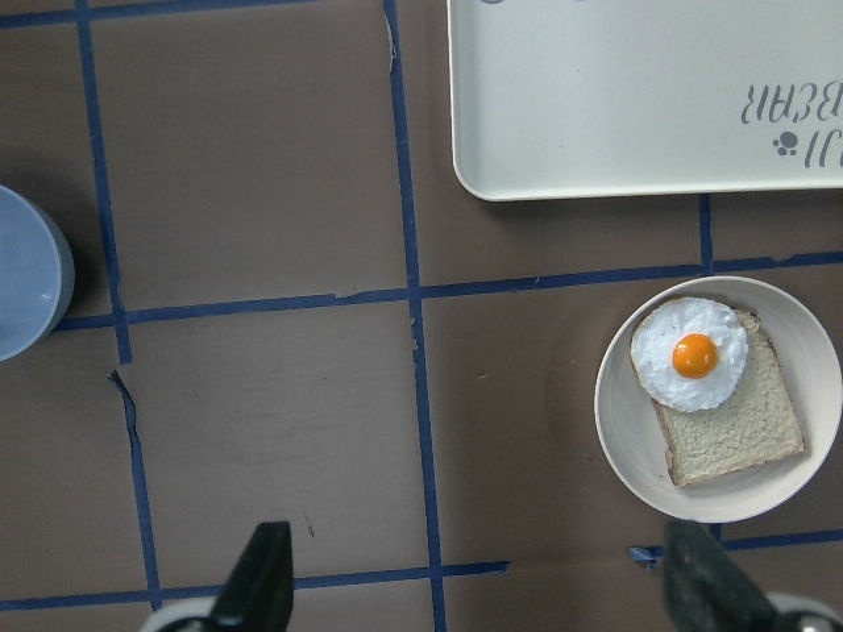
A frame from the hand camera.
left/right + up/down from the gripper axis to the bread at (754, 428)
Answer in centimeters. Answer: 25 right, then 7 down
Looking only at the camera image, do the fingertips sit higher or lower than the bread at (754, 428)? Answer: lower
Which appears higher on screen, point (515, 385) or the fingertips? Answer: point (515, 385)
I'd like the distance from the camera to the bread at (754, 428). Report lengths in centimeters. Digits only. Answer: 49
